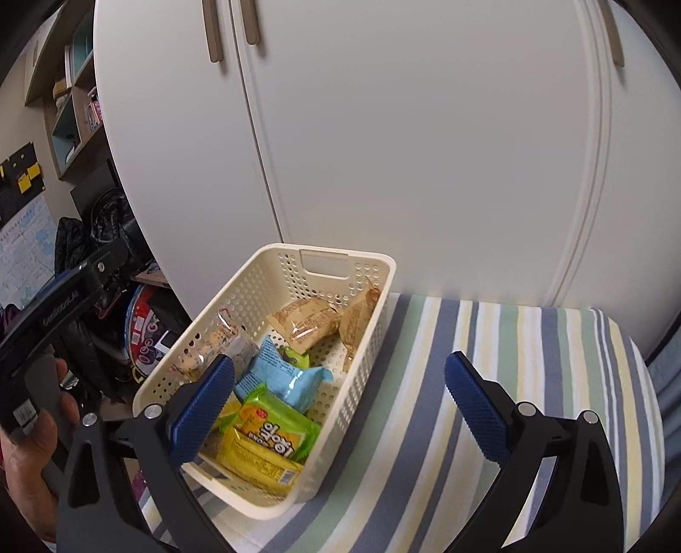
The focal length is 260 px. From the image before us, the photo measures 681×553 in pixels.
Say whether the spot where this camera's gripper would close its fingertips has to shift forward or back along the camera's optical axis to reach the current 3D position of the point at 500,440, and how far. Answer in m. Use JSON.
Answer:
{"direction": "back", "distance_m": 0.072}

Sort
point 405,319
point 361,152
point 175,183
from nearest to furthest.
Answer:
point 361,152
point 405,319
point 175,183

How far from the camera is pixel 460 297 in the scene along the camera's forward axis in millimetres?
381

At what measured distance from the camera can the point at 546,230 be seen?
0.265 m

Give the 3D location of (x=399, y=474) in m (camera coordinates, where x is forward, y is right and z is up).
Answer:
(0.207, 0.059, -0.193)

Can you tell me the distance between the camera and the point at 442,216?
315mm

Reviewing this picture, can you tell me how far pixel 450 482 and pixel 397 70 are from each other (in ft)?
1.427

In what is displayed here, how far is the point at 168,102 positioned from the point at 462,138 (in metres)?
0.464

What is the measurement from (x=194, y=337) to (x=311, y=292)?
188 mm

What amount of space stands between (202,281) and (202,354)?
413 mm

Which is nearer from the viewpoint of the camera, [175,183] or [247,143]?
[247,143]

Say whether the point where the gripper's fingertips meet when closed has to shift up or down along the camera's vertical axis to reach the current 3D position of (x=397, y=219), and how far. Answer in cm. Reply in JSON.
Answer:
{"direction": "up", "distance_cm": 12.1}

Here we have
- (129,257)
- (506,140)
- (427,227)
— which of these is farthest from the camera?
(129,257)

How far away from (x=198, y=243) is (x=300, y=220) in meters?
0.273

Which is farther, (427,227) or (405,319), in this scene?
(405,319)

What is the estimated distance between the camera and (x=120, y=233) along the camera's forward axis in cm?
70.7

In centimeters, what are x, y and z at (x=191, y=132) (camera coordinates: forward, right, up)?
(33.3, -24.8, 25.0)

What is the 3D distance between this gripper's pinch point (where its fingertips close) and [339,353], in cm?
22.7

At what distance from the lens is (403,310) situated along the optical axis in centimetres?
38.6

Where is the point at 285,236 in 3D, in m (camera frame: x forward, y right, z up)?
(0.424, -0.090, 0.076)

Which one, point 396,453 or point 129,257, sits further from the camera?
point 129,257

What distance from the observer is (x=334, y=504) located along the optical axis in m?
0.190

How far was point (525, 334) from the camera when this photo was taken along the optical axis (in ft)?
0.999

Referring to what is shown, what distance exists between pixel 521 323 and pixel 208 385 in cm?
39.8

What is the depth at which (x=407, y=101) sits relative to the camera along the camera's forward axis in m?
0.235

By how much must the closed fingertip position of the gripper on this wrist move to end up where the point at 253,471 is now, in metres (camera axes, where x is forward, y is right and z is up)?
(0.048, -0.076, -0.128)

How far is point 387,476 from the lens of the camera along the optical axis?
20.8 cm
